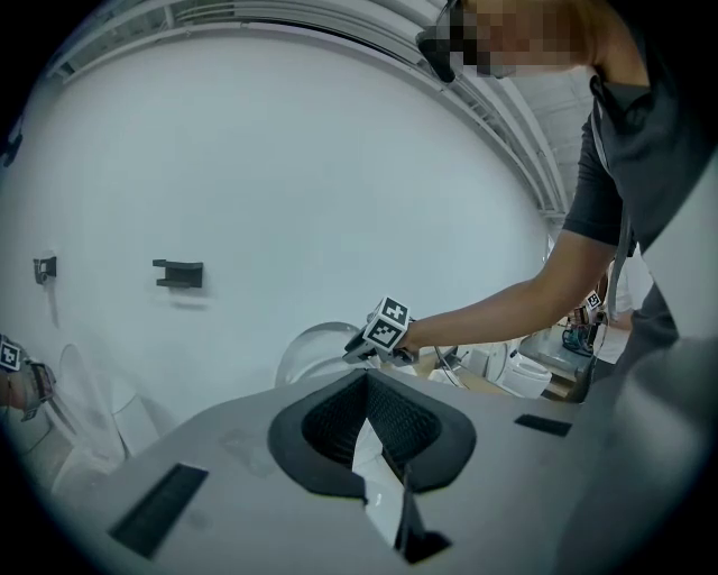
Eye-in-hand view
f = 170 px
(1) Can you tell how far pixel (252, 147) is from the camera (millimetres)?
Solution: 479
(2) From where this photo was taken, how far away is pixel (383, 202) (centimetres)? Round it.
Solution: 74
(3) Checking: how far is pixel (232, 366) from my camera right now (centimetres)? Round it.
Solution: 57
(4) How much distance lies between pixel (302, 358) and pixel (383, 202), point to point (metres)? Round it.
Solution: 0.72
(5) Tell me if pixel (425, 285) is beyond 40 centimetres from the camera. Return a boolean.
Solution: true
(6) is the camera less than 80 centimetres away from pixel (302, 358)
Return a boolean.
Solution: true
